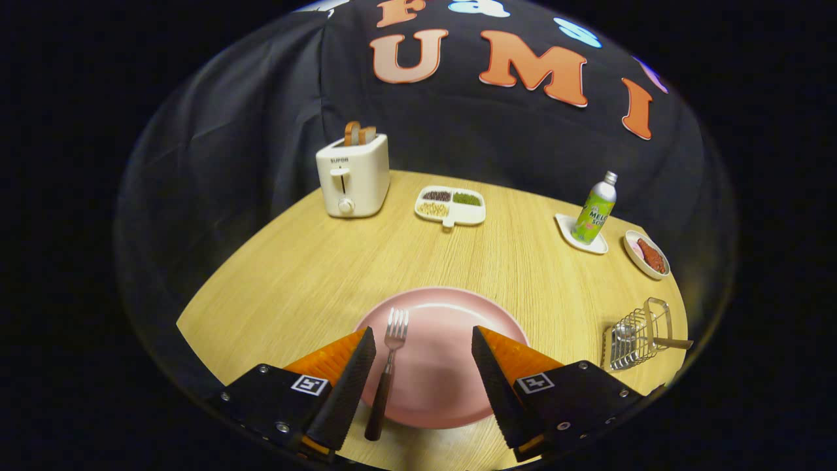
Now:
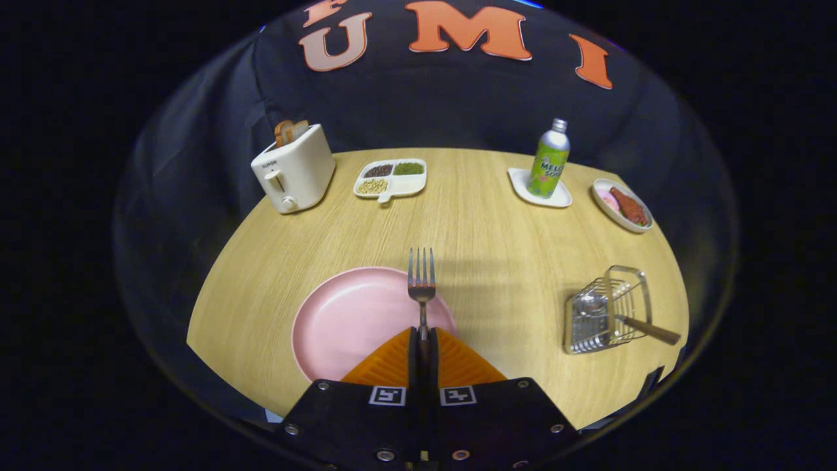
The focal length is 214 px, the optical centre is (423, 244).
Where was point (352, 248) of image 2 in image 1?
[415, 266]
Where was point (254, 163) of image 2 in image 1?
[320, 156]
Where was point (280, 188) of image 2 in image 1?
[342, 188]
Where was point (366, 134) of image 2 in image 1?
[420, 158]
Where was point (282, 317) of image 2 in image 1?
[325, 325]
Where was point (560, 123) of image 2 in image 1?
[611, 175]
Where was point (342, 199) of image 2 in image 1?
[400, 216]
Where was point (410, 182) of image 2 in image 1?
[471, 212]
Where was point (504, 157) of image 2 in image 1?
[549, 203]
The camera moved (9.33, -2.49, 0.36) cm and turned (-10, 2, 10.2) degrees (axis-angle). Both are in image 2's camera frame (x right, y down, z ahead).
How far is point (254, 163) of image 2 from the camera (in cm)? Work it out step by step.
Same point in image 1: (320, 156)
Lens distortion: too large to triangulate
Estimated depth: about 28.4 cm
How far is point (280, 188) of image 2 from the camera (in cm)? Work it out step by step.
Same point in image 1: (342, 188)
Lens distortion: too large to triangulate
Estimated depth: about 34.0 cm
